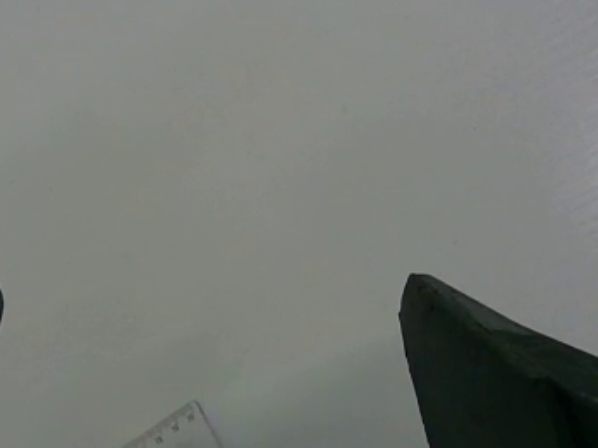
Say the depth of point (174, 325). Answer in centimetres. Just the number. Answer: 30
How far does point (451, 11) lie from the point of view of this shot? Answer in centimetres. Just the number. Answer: 27
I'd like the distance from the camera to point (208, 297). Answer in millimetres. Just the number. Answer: 297
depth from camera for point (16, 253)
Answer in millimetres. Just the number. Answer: 337
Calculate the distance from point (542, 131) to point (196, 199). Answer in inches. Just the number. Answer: 6
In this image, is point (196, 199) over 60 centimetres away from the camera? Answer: no
